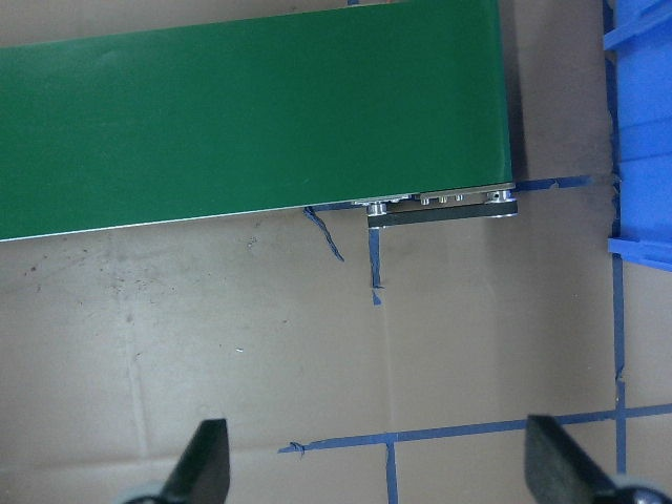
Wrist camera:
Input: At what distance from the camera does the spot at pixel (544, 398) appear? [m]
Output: 0.494 m or so.
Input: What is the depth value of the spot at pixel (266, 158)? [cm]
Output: It's about 39.4 cm away.
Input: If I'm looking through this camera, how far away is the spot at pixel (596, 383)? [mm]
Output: Somewhere near 493 mm.
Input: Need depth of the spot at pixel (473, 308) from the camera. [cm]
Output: 48.3 cm or so.
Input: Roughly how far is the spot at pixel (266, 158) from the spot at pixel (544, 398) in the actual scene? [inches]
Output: It comes to 14.3 in.
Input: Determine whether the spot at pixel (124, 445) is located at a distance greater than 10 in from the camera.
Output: Yes
